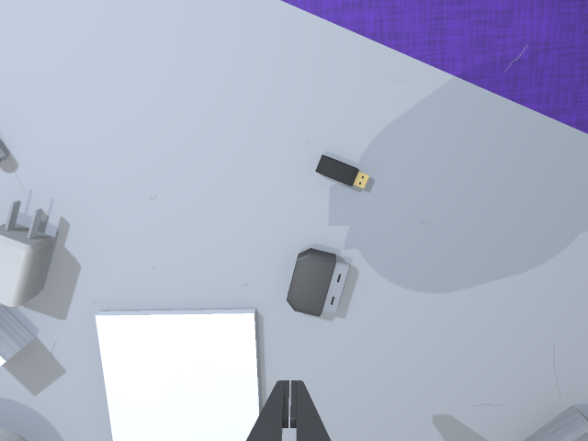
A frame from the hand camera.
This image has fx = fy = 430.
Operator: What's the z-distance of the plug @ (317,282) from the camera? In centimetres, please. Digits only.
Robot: 24.6
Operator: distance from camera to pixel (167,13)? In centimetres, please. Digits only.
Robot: 22.4
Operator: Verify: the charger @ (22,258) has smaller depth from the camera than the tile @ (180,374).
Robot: yes
